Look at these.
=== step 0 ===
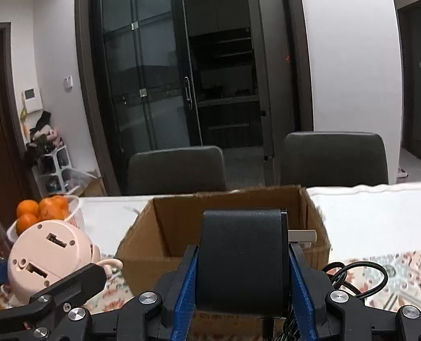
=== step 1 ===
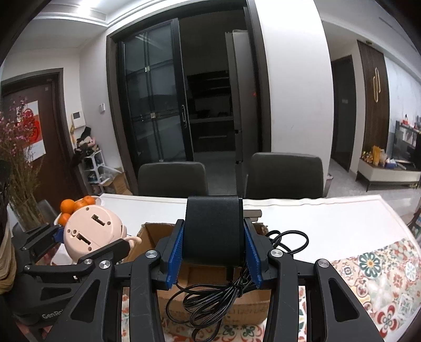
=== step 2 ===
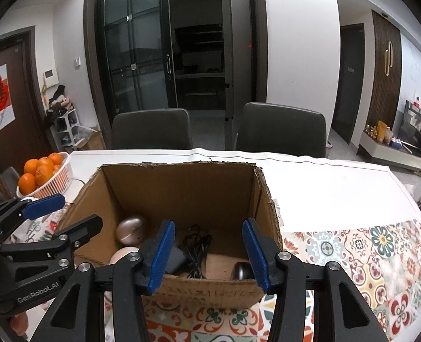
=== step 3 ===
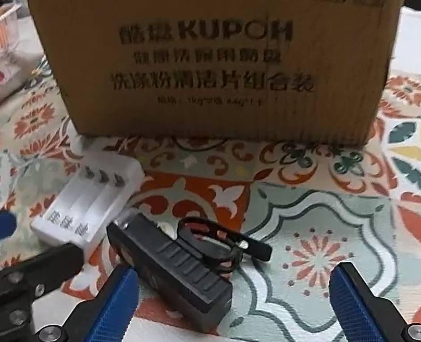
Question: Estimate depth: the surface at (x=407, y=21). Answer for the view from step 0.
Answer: Around 207.7 centimetres

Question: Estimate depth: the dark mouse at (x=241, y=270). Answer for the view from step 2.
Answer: Around 18.8 centimetres

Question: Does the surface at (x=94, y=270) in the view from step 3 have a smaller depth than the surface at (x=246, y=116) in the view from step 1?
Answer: Yep

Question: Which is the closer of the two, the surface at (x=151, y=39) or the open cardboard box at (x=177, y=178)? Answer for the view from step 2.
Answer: The open cardboard box at (x=177, y=178)

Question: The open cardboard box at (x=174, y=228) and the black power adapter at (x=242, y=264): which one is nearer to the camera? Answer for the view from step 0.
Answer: The black power adapter

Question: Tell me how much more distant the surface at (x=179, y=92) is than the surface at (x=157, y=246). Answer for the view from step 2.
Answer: Around 295.1 centimetres

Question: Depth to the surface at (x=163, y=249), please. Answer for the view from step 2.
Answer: Around 8.5 centimetres

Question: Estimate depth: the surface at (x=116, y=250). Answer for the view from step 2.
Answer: Around 24.5 centimetres

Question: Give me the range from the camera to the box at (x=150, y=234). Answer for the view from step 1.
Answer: Around 30.2 centimetres

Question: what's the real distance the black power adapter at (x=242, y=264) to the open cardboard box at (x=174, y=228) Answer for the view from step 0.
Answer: Around 30.3 centimetres

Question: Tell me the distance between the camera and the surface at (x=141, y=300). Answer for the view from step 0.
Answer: Around 7.5 centimetres

